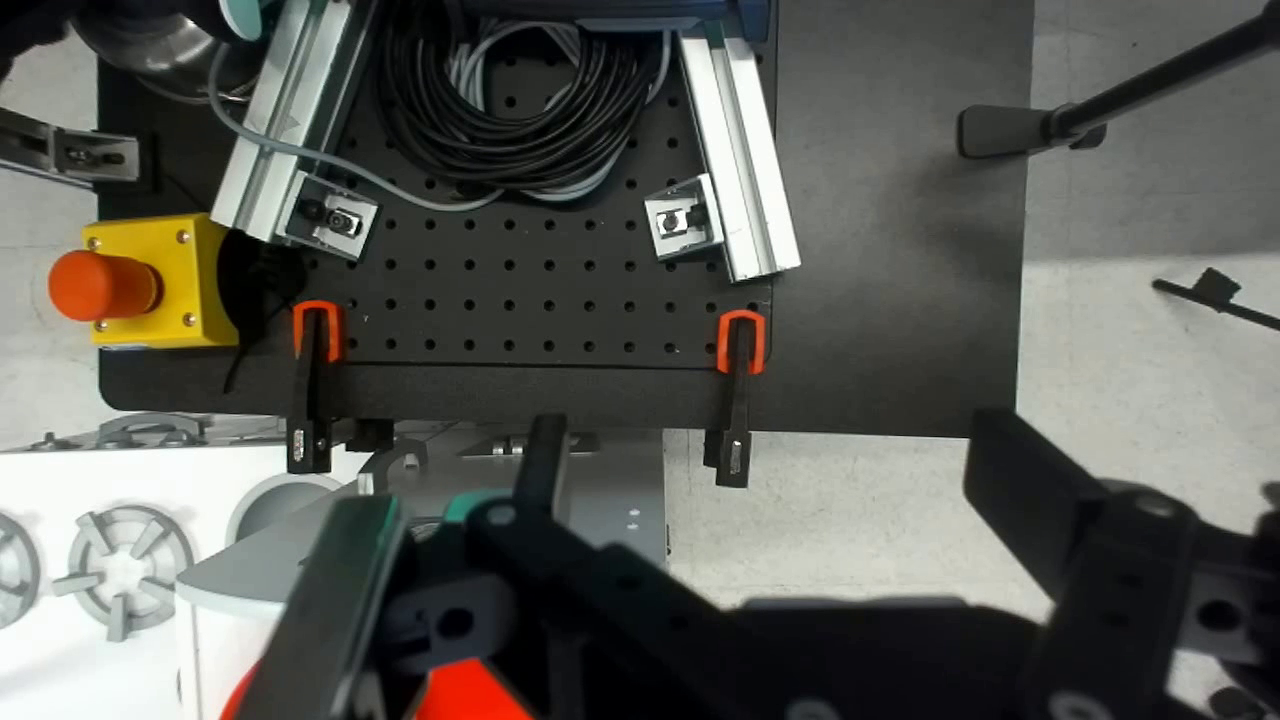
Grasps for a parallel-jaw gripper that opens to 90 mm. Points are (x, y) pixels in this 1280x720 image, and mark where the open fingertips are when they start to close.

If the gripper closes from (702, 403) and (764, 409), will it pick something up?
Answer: Yes

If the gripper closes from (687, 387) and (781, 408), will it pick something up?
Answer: Yes

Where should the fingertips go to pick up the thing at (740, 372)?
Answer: [[708, 393], [760, 395]]

